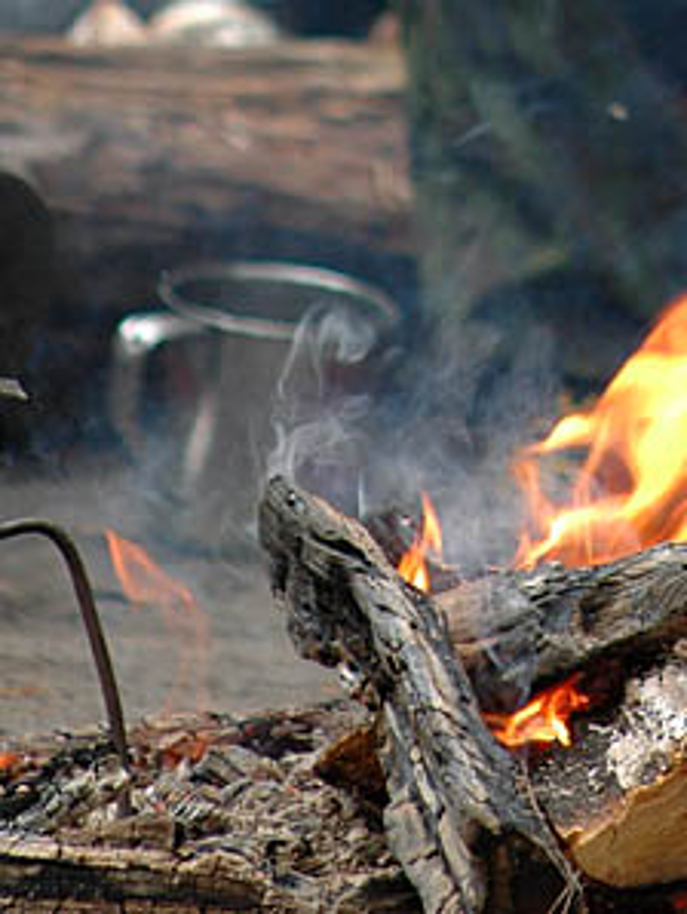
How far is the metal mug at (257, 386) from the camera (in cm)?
697.0
